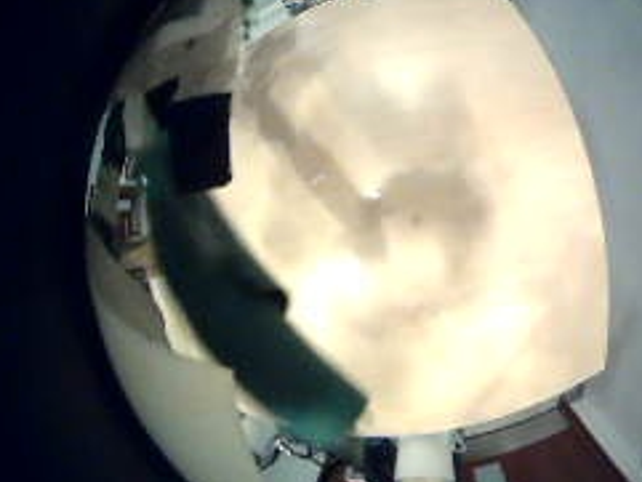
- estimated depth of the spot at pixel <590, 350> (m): 0.077
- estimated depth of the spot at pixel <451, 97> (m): 0.155
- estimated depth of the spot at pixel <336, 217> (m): 0.229
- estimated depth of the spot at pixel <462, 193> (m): 0.162
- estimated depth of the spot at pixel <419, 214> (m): 0.186
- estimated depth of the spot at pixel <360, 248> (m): 0.220
